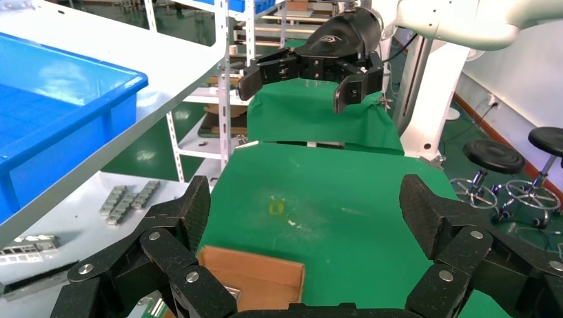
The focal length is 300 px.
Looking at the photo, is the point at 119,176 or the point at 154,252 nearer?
the point at 154,252

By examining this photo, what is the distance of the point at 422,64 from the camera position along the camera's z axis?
5.497 feet

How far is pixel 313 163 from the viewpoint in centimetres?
83.7

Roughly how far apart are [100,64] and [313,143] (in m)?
1.141

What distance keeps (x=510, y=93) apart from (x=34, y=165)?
11.001 ft

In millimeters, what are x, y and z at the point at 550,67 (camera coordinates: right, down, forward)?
(2053, -696, 2267)

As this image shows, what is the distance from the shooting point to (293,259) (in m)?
0.562

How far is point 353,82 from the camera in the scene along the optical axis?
276 mm

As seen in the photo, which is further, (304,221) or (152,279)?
(304,221)

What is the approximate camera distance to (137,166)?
7.221 ft

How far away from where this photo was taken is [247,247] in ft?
1.904

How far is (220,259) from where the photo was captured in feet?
1.701

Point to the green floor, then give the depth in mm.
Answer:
(473, 130), 2987 mm

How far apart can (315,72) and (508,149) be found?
1.954m

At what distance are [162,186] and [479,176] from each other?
1.863 metres

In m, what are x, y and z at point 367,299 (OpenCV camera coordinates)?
(0.145, 0.237, 0.499)

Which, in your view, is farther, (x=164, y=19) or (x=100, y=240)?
(x=164, y=19)

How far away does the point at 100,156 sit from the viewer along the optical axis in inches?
13.09
